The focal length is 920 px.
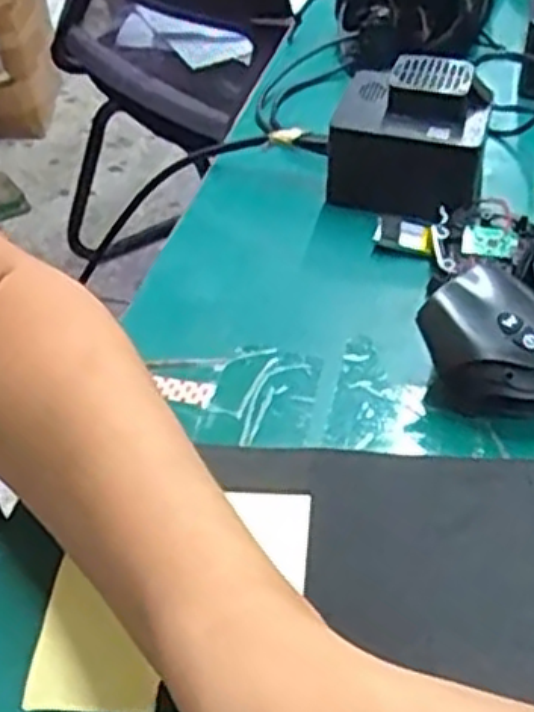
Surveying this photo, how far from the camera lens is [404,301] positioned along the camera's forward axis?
0.424 m

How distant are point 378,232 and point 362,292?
3.9 cm

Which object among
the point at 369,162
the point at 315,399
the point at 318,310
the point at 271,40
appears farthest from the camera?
the point at 271,40

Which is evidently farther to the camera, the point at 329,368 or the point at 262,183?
the point at 262,183

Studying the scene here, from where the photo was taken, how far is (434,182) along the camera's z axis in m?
0.460

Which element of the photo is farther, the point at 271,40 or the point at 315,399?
the point at 271,40

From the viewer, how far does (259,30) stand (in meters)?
1.132

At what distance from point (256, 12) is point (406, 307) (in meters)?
0.812

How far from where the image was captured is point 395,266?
0.442 m

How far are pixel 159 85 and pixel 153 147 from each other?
62.9cm

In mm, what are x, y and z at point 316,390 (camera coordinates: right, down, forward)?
(21, 14, 376)

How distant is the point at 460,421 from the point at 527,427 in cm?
2.8

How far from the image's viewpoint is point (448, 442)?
1.165ft

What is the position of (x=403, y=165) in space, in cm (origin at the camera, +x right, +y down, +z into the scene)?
(6.9, -9.6, 46.2)

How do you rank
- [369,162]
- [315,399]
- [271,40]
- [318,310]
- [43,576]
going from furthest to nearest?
[271,40]
[369,162]
[318,310]
[315,399]
[43,576]

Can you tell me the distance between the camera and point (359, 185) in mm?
477

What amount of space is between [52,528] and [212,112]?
3.276 feet

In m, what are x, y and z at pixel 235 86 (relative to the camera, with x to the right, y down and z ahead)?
(-0.040, -0.353, 1.217)

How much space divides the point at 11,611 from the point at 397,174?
282 mm

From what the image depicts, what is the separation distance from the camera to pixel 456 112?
45.9 cm

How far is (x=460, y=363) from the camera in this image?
351 millimetres

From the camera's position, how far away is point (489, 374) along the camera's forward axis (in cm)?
34.5

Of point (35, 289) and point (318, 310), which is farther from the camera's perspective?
point (318, 310)
